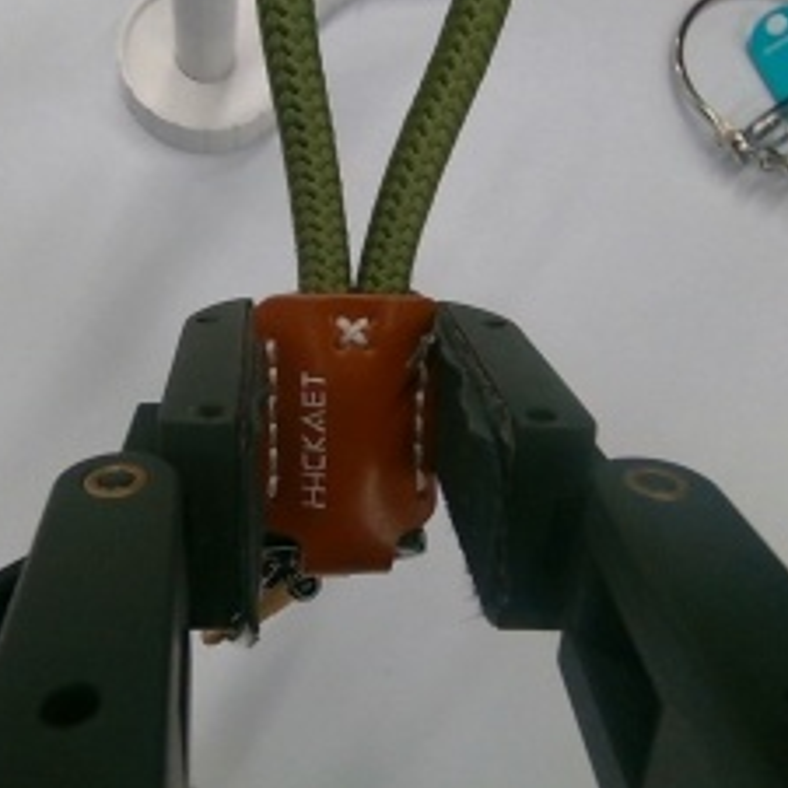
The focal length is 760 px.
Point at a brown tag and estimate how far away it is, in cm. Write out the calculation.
Location: (344, 341)
Endpoints: (344, 295), (344, 572)
Span in the image = 572 - 295 = 277 px
Actual span ≈ 3.6 cm
Distance from the camera = focal length · actual span / span in the image = 760 · 3.6 / 277 = 9.9 cm
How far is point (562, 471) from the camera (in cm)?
7.6
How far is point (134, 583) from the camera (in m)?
0.06
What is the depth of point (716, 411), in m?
0.27
